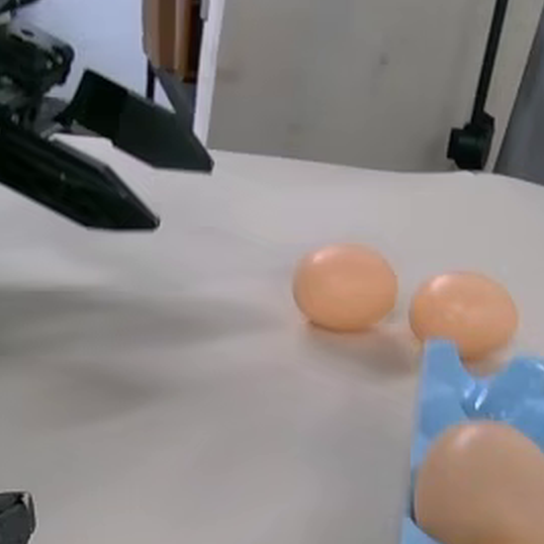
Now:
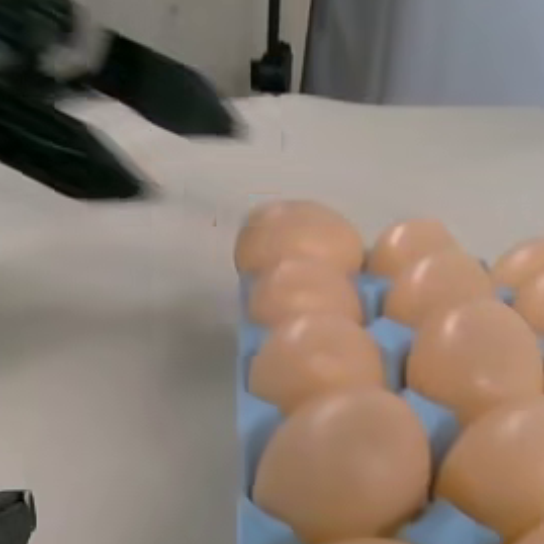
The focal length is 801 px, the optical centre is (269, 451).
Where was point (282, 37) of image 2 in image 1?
[487, 106]
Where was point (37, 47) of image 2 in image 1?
moved
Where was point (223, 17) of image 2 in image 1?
[432, 83]
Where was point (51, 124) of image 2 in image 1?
moved
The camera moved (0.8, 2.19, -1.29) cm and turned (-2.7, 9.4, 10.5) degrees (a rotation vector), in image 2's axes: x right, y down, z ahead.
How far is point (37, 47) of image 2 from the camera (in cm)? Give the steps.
Same point in image 1: it moved, so can't triangulate
Depth ≈ 26.7 cm
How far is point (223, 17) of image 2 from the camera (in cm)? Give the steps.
Same point in image 1: (432, 83)
Lens distortion: too large to triangulate
Depth ≈ 94.1 cm
